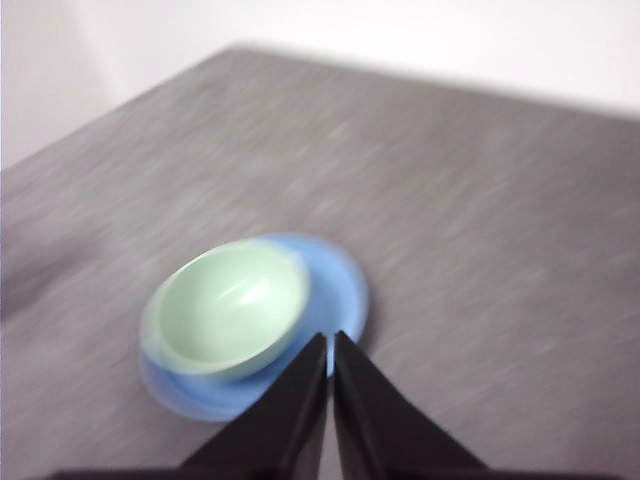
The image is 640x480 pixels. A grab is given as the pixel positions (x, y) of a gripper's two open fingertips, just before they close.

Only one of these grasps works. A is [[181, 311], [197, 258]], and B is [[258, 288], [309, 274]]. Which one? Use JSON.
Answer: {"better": "B", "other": "finger_hits_object"}

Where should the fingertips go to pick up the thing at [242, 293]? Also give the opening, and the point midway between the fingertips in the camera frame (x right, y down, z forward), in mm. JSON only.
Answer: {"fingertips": [[142, 336], [226, 334]], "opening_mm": 81, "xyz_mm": [-132, 89, 414]}

